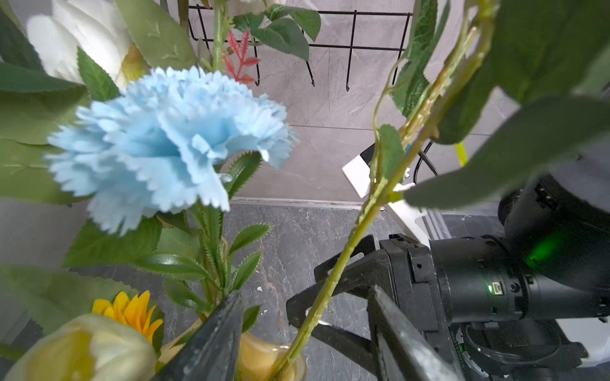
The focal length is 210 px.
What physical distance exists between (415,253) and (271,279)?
33.0 centimetres

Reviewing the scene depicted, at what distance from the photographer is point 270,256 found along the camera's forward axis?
0.451 metres

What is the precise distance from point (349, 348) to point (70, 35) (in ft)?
0.742

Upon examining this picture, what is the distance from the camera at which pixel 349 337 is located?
0.137m

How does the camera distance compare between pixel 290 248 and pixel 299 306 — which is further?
pixel 290 248

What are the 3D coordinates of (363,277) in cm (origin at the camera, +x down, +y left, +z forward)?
(5.7, -3.8, 13.7)

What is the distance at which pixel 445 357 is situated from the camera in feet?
0.440

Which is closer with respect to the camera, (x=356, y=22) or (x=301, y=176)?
(x=356, y=22)

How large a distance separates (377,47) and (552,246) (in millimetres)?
321

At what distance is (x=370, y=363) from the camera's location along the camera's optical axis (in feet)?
0.401

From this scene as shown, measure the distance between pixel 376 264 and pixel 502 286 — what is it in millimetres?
83

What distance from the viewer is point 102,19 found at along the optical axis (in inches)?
4.61

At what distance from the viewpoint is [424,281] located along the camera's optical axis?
5.58 inches

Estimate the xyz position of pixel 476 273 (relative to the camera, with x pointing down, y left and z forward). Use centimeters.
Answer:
(5.7, -11.6, 14.4)

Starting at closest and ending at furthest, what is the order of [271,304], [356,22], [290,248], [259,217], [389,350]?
[389,350] < [356,22] < [271,304] < [290,248] < [259,217]

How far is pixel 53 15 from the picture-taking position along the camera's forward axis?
0.106 metres

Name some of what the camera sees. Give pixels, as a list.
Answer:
- pale carnation [166,142]
- bare green stem [347,251]

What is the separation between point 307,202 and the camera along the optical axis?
1.972 ft
